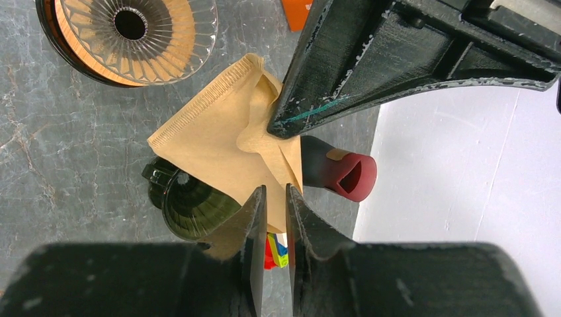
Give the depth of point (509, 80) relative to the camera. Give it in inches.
4 inches.
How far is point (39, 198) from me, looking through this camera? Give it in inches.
11 inches.
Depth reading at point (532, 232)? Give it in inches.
18 inches.
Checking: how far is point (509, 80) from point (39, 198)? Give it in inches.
15 inches.
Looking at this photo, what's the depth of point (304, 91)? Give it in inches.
5 inches.
